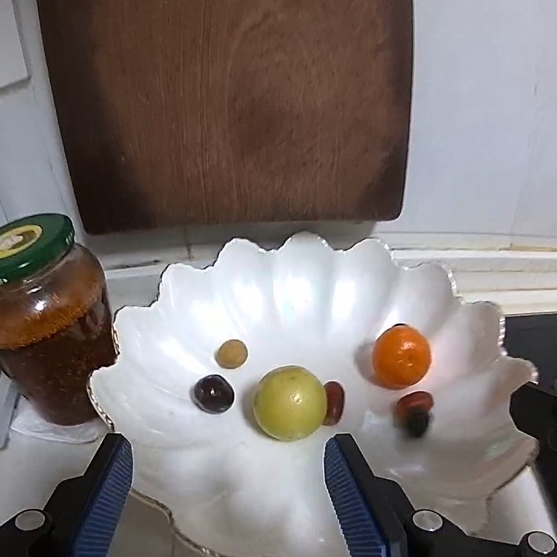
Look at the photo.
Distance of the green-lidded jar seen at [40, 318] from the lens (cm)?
About 23.4 cm.
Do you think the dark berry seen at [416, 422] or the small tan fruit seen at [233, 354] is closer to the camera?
The dark berry.
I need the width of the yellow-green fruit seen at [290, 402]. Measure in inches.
About 1.9 in.
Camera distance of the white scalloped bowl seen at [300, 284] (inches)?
About 14.0 in.
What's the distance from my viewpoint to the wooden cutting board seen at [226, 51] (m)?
About 0.233 m.
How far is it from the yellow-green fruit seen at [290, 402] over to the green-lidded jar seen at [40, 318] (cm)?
About 16.3 cm.
